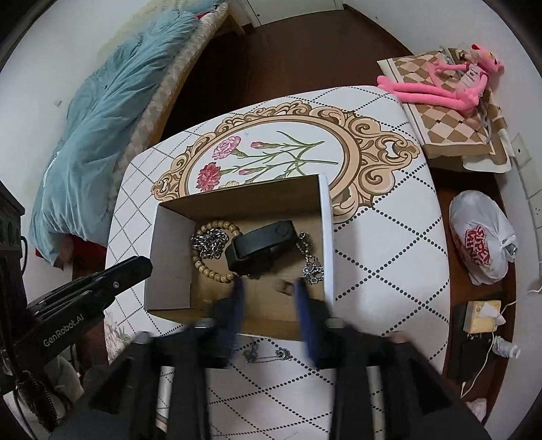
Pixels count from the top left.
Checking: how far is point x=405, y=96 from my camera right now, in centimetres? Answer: About 42.0 cm.
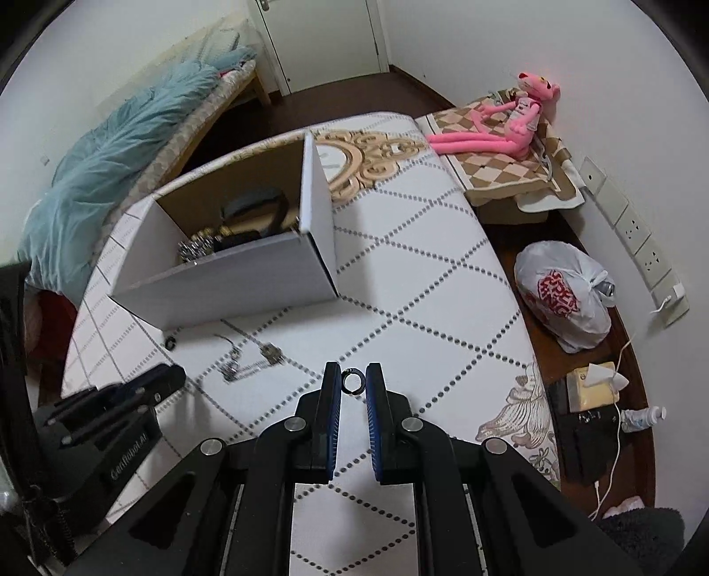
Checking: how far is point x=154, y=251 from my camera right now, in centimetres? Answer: About 21.3 cm.
